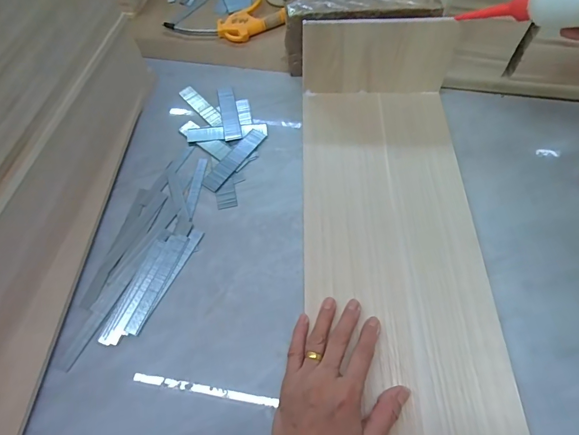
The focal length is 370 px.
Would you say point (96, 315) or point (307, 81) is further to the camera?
point (307, 81)

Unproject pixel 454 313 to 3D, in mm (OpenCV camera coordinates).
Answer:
(169, 98, 373)

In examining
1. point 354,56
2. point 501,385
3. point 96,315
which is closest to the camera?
point 501,385

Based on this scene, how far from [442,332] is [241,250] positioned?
230mm

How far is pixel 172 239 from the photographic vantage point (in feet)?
1.397

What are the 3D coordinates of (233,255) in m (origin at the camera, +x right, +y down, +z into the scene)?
(-0.064, 0.044, 0.420)

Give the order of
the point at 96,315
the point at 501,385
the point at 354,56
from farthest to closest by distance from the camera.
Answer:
1. the point at 354,56
2. the point at 96,315
3. the point at 501,385

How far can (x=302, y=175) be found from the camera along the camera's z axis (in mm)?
463

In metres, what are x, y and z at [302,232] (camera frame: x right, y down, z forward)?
(0.015, 0.018, 0.428)

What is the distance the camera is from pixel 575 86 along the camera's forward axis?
1.701 feet

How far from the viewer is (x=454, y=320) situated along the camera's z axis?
371 mm

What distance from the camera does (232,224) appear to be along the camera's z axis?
17.24 inches

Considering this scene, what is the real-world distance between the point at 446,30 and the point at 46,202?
497mm

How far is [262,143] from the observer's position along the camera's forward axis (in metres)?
0.496

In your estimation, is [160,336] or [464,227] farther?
[464,227]

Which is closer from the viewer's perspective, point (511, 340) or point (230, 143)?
point (511, 340)

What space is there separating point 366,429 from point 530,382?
16.9cm

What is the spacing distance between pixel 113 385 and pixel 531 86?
664mm

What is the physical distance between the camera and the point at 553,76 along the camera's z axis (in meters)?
0.524

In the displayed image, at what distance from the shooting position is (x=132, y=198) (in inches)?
18.17

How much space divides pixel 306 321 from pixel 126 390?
18.6cm

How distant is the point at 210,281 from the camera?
0.406 m

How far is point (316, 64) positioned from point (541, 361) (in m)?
0.422
